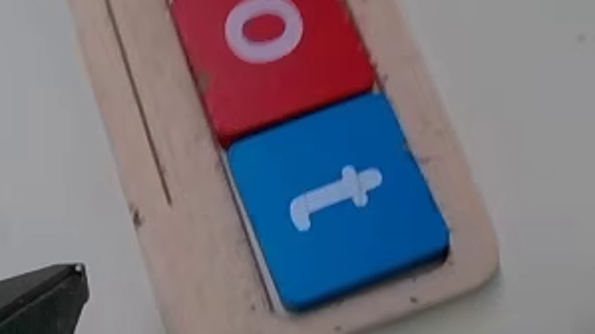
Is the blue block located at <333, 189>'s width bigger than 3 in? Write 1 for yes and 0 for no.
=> 0
